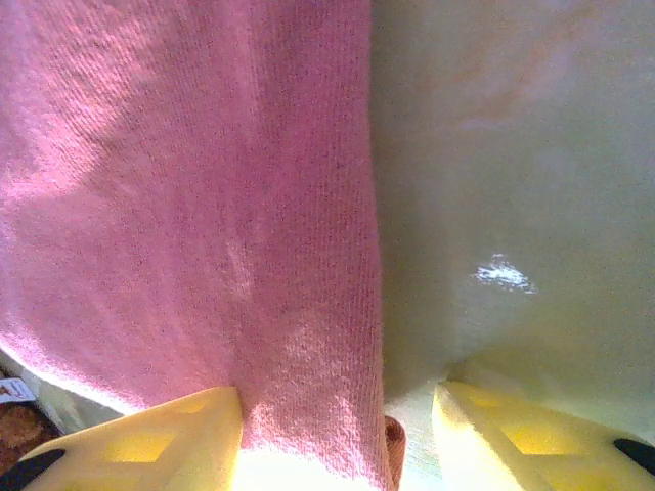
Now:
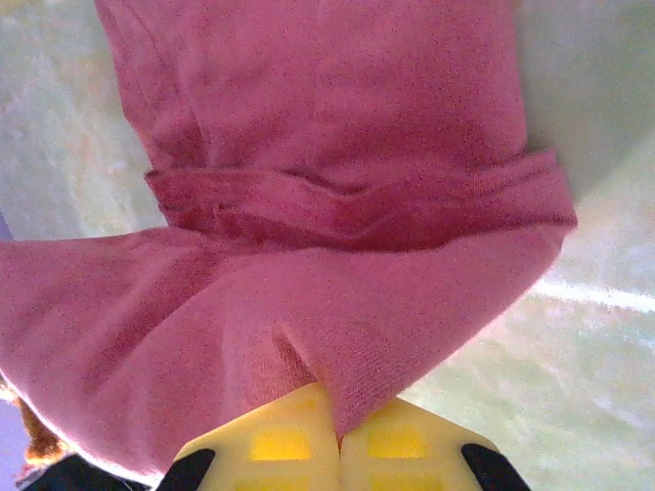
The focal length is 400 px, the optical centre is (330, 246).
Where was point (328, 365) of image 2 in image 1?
moved
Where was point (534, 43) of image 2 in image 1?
[575, 173]
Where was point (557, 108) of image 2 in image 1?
[622, 318]
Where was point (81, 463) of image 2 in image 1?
out of view
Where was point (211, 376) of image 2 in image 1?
out of view
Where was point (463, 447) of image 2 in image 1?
on the gripper
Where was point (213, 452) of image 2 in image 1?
on the gripper
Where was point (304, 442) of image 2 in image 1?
on the gripper
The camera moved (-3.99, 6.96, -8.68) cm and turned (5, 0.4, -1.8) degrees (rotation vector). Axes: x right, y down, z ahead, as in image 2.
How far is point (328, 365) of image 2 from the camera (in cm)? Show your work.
In image 1: it moved, so can't triangulate
Depth ≈ 8.8 cm
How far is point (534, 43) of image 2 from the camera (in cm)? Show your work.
In image 1: (575, 173)
Lens distortion: small
Corrected for the turn = (575, 173) rotated by (-5, -0.4, 1.8) degrees = (570, 216)
Shift in y = 216 - 43 = 173 px
Pixels from centre = 216 - 246 = -30 px
Depth = (focal length × move down - pixels from centre × move ahead) / shift = (400 × 6.96 - (-30) × (-8.68)) / 173 = (2784 - 260.4) / 173 = 2523.6 / 173 = 14.6 cm
